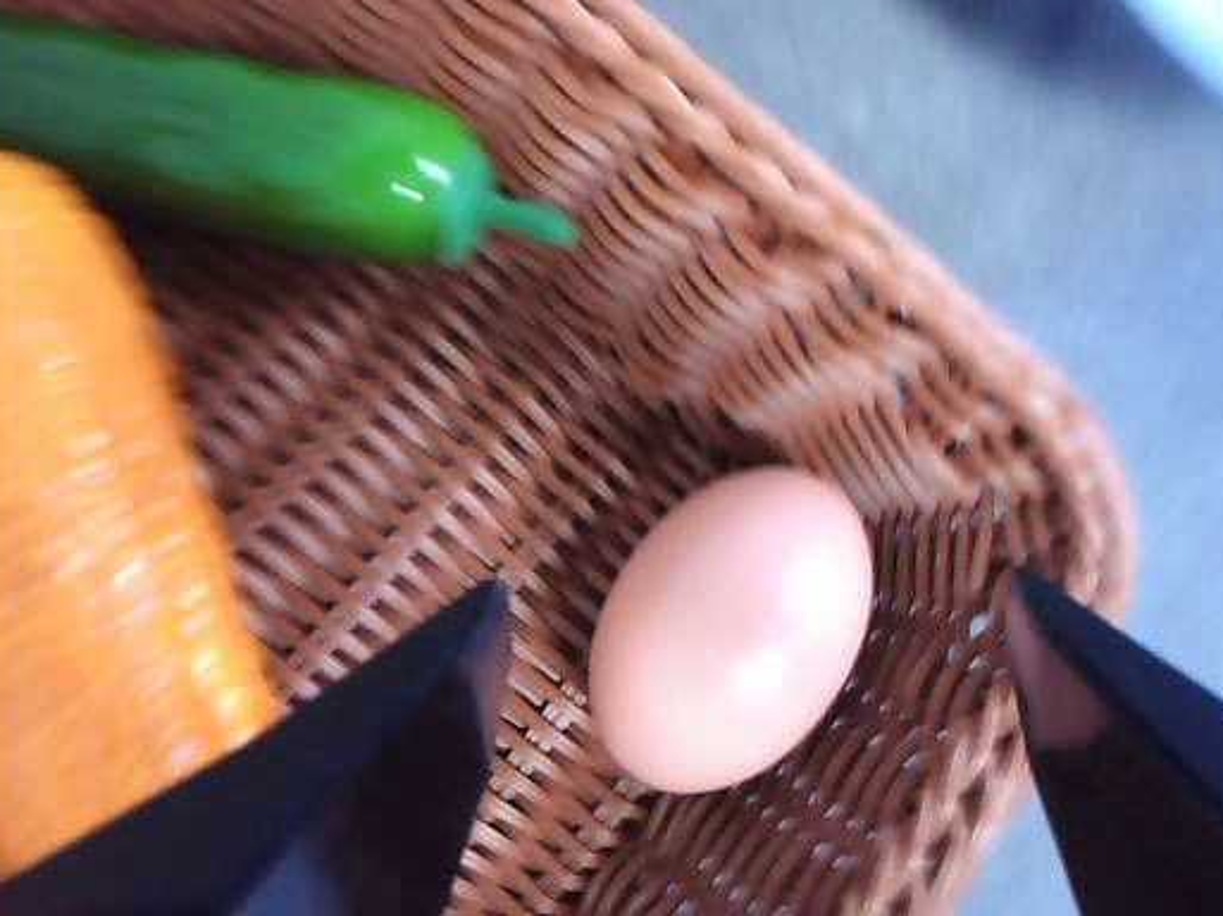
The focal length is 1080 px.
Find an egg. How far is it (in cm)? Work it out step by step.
Position in the image: (730, 628)
Endpoints: (652, 786), (808, 474)
Apparent size = √((808 − 652)² + (786 − 474)²) = 349 px
True size ≈ 5.9 cm
Distance = focal length × true size / apparent size = 1080 × 5.9 / 349 = 18.3 cm
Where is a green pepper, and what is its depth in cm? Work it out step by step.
Position in the image: (318, 163)
Endpoints: (258, 236), (290, 72)
Apparent size = √((290 − 258)² + (236 − 72)²) = 167 px
True size ≈ 2.8 cm
Distance = focal length × true size / apparent size = 1080 × 2.8 / 167 = 18.1 cm
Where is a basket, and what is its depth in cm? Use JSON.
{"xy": [418, 432], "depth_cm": 21.0}
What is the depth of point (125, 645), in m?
0.157
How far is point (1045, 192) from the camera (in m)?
0.265
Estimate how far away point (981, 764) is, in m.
0.171
